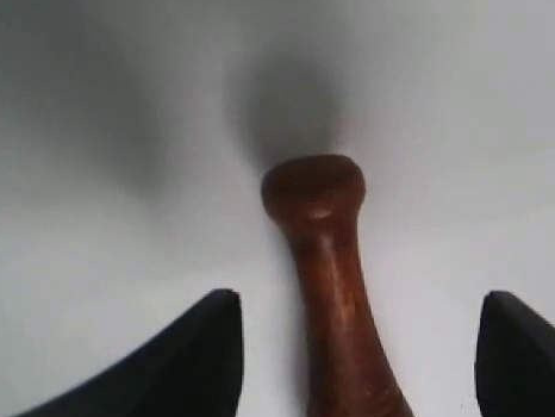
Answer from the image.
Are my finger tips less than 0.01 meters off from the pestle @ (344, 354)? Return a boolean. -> False
